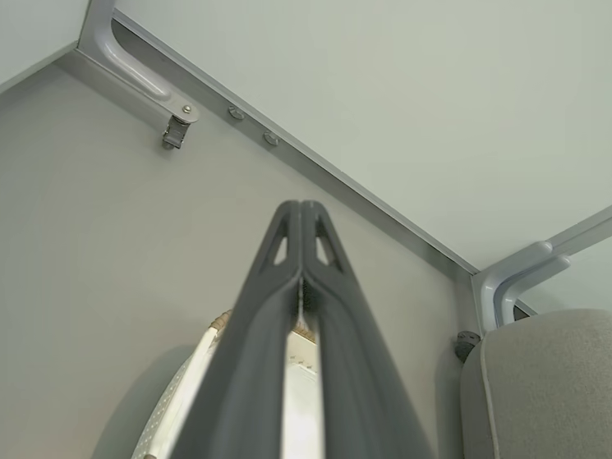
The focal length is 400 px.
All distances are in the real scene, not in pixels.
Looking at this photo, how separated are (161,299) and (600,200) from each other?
2.602 feet

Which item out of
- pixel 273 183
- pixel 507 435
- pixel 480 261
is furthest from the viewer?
pixel 480 261

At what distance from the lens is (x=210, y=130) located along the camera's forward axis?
759 mm

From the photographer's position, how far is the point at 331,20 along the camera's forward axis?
60.4 cm

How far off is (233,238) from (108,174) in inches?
8.54

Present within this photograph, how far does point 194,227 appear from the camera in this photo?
62.9 cm

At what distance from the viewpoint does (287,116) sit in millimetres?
742

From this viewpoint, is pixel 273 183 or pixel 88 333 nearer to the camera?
pixel 88 333

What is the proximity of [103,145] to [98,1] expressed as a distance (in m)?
0.208

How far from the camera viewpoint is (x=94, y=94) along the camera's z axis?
63.5 cm

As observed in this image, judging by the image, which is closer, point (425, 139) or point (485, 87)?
point (485, 87)

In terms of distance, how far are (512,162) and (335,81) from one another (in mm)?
355

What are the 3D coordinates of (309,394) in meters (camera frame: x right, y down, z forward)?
(0.005, 0.205, 0.521)

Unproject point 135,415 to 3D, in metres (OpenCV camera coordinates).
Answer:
(-0.192, 0.209, 0.460)

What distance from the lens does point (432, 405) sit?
0.750m

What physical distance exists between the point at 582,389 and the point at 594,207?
37.9 centimetres

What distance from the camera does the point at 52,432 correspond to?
1.338 ft

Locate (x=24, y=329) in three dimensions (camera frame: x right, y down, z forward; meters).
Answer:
(-0.309, 0.111, 0.432)

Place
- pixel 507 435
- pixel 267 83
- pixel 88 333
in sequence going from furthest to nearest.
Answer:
pixel 267 83 > pixel 507 435 > pixel 88 333

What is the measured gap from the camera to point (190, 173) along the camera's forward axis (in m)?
0.677

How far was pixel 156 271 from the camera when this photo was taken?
0.557 m

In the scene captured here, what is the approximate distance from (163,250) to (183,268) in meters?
0.041

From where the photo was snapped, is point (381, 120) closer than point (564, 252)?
Yes
